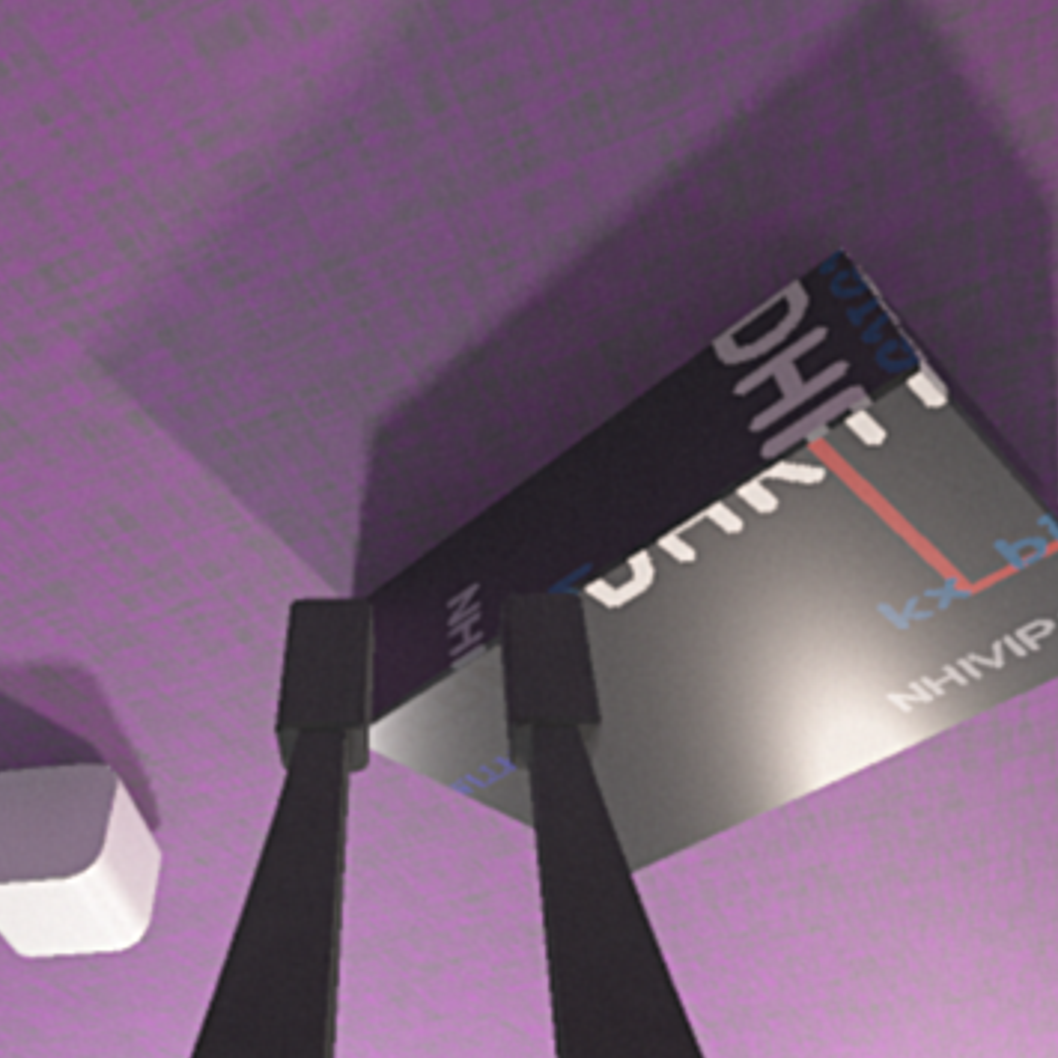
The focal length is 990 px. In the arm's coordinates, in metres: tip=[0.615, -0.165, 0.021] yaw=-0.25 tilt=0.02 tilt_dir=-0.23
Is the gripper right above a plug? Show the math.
Plug: pixel (58, 859)
Spot straight below the gripper: (424, 375)
Offset right in the picture ≈ -0.076 m
Offset up in the picture ≈ -0.100 m
Picture right, in the arm's axes = (cos(yaw), sin(yaw)) = (cos(-0.25), sin(-0.25)) = (0.969, -0.247)
Picture up, in the arm's axes = (-sin(yaw), cos(yaw)) = (0.247, 0.969)
Move = offset right * picture right + offset up * picture up = -0.076 * (0.969, -0.247) + (-0.100) * (0.247, 0.969) = (-0.098, -0.078) m
New position = tip + move = (0.615, -0.165) + (-0.098, -0.078) = (0.517, -0.243) m
Length of the move = sqrt((-0.098)^2 + (-0.078)^2) = 0.125 m
Lined up (within 0.02 m)? 0.125 >= 0.02, so no
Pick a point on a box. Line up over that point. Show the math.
Box: pixel (755, 579)
Spot straight below the gripper: (424, 375)
Offset right in the picture ≈ 0.044 m
Offset up in the picture ≈ -0.017 m
Picture right, in the arm's axes = (cos(yaw), sin(yaw)) = (cos(-0.25), sin(-0.25)) = (0.969, -0.247)
Picture up, in the arm's axes = (-sin(yaw), cos(yaw)) = (0.247, 0.969)
Move = offset right * picture right + offset up * picture up = 0.044 * (0.969, -0.247) + (-0.017) * (0.247, 0.969) = (0.038, -0.027) m
New position = tip + move = (0.615, -0.165) + (0.038, -0.027) = (0.653, -0.192) m
Length of the move = sqrt(0.038^2 + (-0.027)^2) = 0.047 m
Lined up before the move (within 0.02 m)? 0.047 >= 0.02, so no
